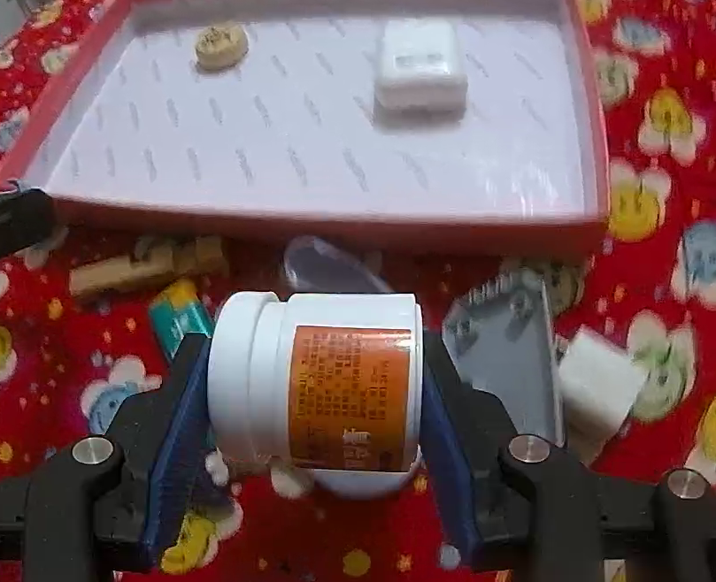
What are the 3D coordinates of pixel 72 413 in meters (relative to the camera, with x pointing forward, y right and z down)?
(0.205, -0.119, 0.056)

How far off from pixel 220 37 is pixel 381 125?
11.8 centimetres

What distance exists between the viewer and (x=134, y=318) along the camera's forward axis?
0.729 feet

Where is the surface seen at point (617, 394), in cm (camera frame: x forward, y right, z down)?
(15.5, 8.0, 3.5)

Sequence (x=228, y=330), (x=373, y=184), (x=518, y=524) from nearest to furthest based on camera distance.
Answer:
(x=518, y=524) < (x=228, y=330) < (x=373, y=184)

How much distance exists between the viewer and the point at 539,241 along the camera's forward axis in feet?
0.616

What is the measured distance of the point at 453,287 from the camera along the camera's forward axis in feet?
0.680

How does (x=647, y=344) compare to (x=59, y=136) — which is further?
(x=59, y=136)

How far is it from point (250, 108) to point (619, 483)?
245 millimetres

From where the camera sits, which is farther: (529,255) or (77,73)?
(77,73)

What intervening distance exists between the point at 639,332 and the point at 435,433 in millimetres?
128

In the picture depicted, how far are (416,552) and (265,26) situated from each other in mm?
288

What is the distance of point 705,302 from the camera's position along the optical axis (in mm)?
179

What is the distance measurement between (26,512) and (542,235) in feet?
0.562

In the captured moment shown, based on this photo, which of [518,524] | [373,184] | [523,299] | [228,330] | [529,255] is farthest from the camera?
[373,184]

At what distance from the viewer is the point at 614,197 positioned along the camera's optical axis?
0.213m

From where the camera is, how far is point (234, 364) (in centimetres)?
10.6

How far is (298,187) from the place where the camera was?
23.6 centimetres

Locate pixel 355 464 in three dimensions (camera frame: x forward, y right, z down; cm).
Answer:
(10.9, 0.0, 3.6)

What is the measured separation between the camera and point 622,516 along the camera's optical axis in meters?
0.072

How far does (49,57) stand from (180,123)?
0.172 m

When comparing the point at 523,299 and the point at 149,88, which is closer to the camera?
the point at 523,299

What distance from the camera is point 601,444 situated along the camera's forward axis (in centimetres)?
17.1
